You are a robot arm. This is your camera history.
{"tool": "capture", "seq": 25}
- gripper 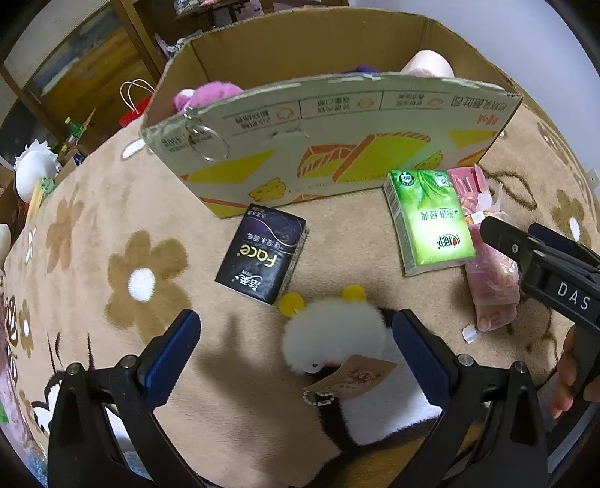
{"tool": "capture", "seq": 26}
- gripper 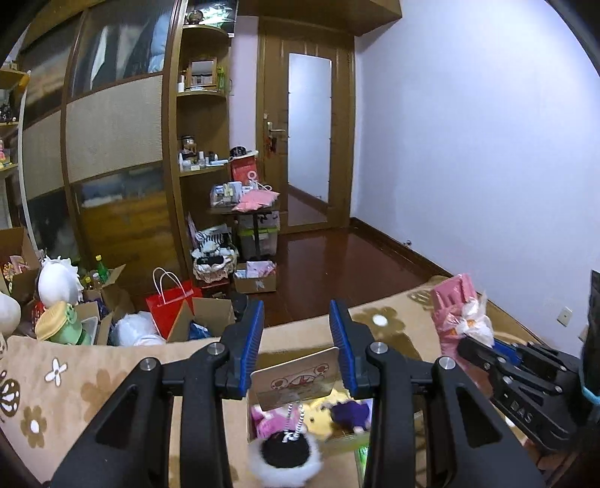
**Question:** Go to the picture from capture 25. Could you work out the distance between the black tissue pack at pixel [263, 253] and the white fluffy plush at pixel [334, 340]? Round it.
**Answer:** 0.07 m

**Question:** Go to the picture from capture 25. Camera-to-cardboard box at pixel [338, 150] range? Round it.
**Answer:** 0.13 m

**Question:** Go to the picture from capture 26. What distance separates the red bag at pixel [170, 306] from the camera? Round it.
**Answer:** 0.75 m

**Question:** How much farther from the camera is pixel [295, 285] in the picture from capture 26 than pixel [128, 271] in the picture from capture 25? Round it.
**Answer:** 1.26 m

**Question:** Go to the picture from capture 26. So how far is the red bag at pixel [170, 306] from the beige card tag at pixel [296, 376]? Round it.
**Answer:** 0.83 m

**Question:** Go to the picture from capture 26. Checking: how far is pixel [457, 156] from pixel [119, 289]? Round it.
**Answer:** 2.06 m

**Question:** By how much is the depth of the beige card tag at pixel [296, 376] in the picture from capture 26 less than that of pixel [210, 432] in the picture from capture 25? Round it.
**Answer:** 0.04 m

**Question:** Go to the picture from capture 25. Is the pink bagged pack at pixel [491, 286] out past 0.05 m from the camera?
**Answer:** yep

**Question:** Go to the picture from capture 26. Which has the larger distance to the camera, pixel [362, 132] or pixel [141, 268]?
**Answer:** pixel [362, 132]

